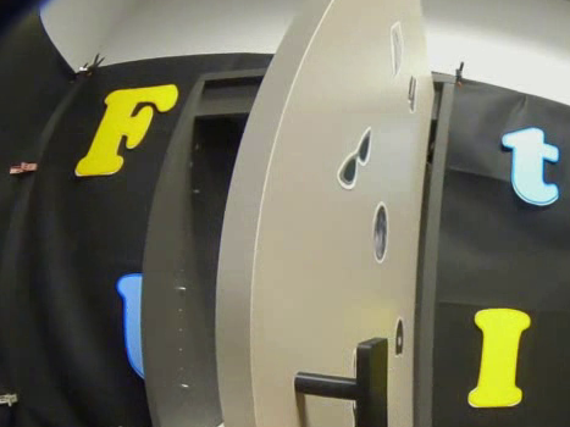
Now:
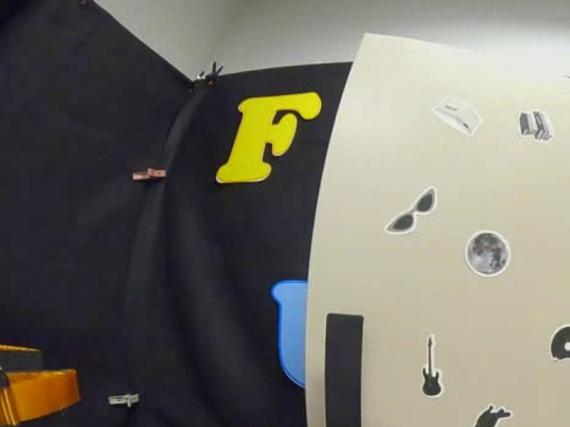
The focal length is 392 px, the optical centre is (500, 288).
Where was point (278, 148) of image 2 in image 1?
[132, 140]
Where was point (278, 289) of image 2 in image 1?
[123, 283]
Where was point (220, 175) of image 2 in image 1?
[79, 167]
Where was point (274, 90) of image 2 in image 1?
[139, 82]
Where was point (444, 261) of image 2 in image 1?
moved
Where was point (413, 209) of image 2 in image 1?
moved
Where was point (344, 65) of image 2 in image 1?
[206, 54]
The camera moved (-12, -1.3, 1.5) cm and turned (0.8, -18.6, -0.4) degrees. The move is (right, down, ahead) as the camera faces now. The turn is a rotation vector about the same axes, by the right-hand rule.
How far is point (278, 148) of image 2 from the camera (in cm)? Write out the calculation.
Same point in image 1: (132, 140)
Lens distortion: too large to triangulate
Depth by eye ≈ 88.9 cm
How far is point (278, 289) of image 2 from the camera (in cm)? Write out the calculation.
Same point in image 1: (123, 283)
Lens distortion: too large to triangulate
Depth by eye ≈ 88.0 cm
